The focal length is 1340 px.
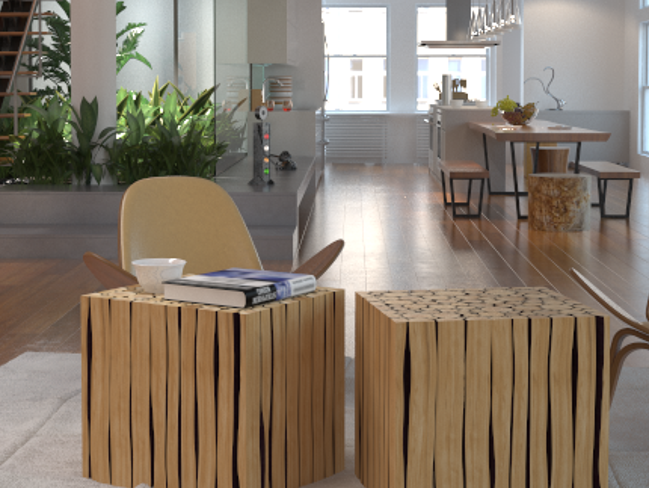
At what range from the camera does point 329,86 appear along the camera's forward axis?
18.2 meters

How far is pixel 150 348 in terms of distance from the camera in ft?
11.6

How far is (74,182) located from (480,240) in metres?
2.92

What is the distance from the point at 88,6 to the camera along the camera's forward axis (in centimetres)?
936

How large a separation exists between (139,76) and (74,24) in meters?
4.34

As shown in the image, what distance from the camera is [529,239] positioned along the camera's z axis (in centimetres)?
942

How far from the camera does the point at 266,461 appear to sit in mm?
3498

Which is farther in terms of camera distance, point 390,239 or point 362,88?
point 362,88

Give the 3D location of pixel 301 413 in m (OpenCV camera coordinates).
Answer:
(-0.06, 0.45, 3.63)

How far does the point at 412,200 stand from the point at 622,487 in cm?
890

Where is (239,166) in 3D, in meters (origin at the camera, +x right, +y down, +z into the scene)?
(-0.74, -0.66, 11.50)

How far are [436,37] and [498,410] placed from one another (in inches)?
598

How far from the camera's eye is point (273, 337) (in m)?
3.49

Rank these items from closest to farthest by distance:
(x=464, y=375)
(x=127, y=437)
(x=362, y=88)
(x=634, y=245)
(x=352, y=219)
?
(x=464, y=375) < (x=127, y=437) < (x=634, y=245) < (x=352, y=219) < (x=362, y=88)

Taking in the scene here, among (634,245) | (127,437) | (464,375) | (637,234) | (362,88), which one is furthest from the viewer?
(362,88)

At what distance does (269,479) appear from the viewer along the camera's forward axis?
3.53 metres

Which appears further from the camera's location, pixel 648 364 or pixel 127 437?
pixel 648 364

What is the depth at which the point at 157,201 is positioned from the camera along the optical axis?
199 inches

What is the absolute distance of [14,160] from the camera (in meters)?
9.61

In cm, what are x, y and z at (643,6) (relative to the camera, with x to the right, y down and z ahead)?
(395, -293, 1650)

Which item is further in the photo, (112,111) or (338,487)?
(112,111)

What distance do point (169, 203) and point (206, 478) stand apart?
1772 millimetres

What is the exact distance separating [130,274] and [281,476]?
1.09 metres
